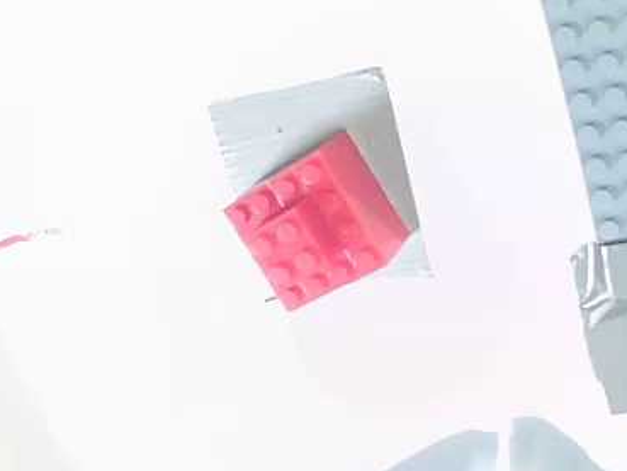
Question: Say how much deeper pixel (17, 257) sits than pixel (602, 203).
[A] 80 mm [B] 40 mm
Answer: A

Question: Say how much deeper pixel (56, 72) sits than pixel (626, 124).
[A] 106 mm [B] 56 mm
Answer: B

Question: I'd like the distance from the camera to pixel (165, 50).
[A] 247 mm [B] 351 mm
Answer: A

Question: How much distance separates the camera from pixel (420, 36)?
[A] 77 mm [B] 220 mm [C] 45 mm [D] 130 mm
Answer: B

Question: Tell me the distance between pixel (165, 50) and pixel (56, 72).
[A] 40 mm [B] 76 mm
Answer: A

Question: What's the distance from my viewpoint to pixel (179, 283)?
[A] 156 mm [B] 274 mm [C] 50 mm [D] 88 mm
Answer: B

